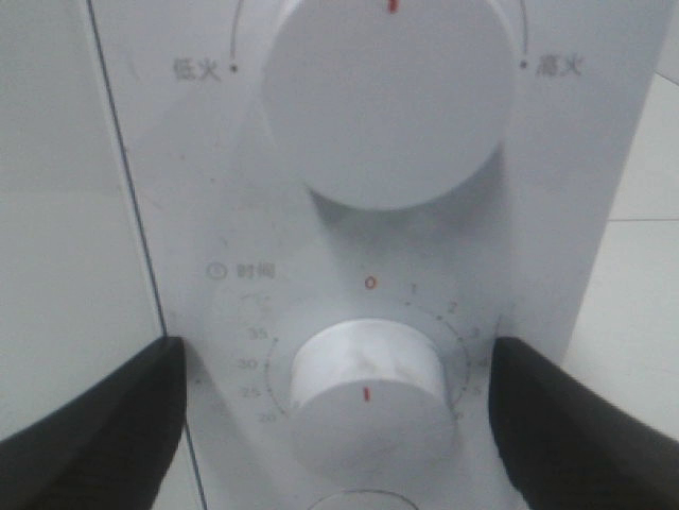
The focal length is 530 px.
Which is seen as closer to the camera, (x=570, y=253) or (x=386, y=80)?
(x=386, y=80)

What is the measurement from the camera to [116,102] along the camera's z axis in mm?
93

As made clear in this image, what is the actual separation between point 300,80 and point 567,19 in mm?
46

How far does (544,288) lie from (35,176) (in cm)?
10.5

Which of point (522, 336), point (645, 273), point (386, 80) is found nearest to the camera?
point (386, 80)

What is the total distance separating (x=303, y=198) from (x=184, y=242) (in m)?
0.027

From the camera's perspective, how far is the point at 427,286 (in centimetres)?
11.3

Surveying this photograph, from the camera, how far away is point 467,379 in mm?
128

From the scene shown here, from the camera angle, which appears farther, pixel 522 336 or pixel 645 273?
pixel 645 273

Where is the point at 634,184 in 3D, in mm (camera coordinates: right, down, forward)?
(255, -43, 462)

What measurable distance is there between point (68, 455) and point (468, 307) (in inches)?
3.15

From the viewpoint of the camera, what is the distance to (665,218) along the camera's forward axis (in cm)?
41.7

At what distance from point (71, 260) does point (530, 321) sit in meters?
0.100

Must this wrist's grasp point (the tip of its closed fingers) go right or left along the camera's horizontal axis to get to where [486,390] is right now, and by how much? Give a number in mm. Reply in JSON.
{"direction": "right", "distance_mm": 36}

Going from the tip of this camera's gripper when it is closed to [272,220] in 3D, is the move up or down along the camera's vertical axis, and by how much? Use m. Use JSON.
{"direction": "up", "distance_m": 0.034}

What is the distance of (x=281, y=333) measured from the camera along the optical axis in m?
0.120

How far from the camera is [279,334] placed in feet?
0.395

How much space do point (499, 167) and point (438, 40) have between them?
3.5 centimetres

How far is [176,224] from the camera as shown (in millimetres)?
106

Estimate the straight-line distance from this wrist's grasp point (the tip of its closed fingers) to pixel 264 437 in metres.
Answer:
0.035

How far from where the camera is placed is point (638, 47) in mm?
89

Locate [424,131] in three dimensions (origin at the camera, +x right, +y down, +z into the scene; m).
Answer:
(0.013, -0.015, 0.078)

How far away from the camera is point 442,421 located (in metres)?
0.112

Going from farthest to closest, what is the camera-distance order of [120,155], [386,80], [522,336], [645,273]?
[645,273]
[522,336]
[120,155]
[386,80]

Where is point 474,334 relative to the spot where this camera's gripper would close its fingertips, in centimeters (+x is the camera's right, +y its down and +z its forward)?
(3.1, -0.9, 0.0)

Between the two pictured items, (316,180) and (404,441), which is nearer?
(316,180)

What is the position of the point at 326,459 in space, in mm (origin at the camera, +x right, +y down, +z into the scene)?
(-3, 50, 118)
